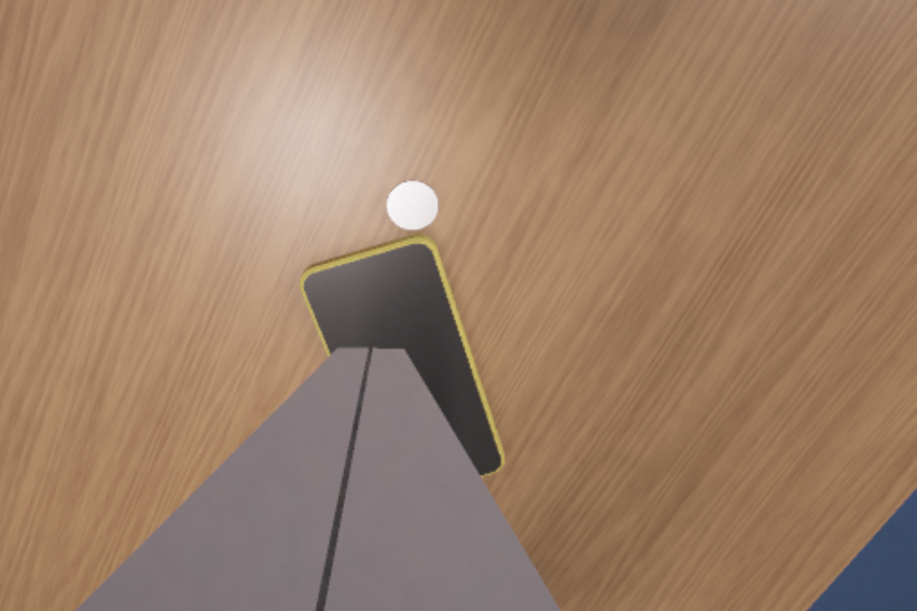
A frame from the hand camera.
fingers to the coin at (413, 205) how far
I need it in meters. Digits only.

0.171

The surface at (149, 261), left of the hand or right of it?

left

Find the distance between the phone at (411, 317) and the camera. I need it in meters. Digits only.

0.317

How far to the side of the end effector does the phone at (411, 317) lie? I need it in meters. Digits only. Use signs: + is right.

+0.006

